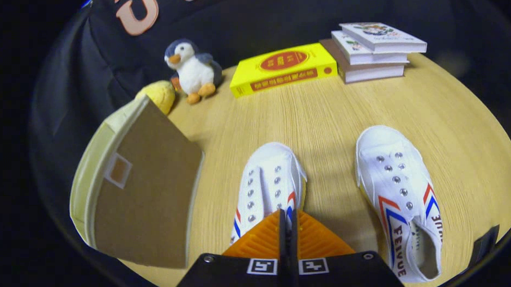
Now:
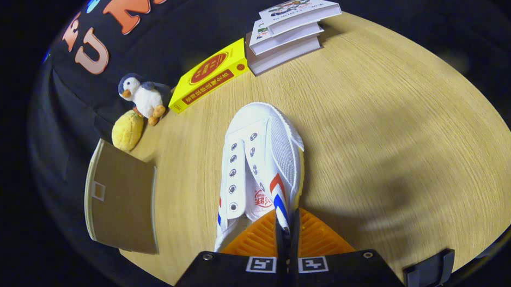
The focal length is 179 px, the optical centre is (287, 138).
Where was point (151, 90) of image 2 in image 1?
[205, 64]
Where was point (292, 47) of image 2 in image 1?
[382, 68]
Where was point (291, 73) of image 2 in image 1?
[384, 91]
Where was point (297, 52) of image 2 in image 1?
[385, 73]
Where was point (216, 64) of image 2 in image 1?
[296, 60]
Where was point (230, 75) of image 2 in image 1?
[314, 75]
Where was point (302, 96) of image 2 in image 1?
[403, 113]
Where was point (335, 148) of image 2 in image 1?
[437, 160]
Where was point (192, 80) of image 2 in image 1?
[264, 68]
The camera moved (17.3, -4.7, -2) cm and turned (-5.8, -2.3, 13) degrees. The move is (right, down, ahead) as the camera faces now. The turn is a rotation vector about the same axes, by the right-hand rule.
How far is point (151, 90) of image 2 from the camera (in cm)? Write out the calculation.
In image 1: (205, 64)
Lens distortion: too large to triangulate
Depth by eye ≈ 44.2 cm
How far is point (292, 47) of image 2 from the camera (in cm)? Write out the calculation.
In image 1: (382, 68)
Lens distortion: too large to triangulate
Depth by eye ≈ 32.3 cm
